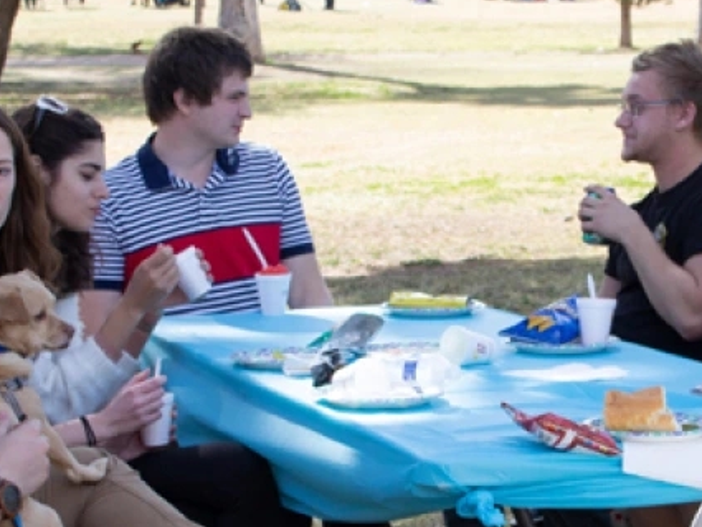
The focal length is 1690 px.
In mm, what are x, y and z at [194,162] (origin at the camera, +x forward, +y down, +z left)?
(4854, -281, 438)

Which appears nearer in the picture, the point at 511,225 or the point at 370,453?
the point at 370,453

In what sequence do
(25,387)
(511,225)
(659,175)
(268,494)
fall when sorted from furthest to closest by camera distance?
(511,225) > (659,175) > (268,494) > (25,387)

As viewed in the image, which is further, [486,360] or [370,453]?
[486,360]

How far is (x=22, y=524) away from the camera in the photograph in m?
2.79

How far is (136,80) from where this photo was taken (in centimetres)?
2441

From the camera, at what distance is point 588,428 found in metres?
2.93

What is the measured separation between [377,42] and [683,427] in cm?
3200

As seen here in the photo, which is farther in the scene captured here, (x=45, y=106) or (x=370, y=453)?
(x=45, y=106)

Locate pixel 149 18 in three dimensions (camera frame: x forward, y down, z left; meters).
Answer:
(42.79, -5.99, 4.92)

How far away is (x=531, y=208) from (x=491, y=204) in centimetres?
38

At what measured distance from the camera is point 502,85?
23.9m

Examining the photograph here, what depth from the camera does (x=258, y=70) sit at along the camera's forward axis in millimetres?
26615

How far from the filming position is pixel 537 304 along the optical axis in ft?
27.9

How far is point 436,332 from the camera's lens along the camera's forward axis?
14.0 ft

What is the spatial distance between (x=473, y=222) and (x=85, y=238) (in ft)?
23.9

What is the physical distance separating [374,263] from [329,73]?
1677cm

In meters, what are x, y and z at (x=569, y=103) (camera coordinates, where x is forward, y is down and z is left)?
(20.79, -1.97, -2.68)

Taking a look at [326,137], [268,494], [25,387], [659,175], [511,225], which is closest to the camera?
[25,387]

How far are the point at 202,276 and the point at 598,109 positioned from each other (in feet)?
53.0

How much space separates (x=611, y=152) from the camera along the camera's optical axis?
15.4m

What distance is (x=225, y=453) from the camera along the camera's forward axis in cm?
373

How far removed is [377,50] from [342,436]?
29466mm
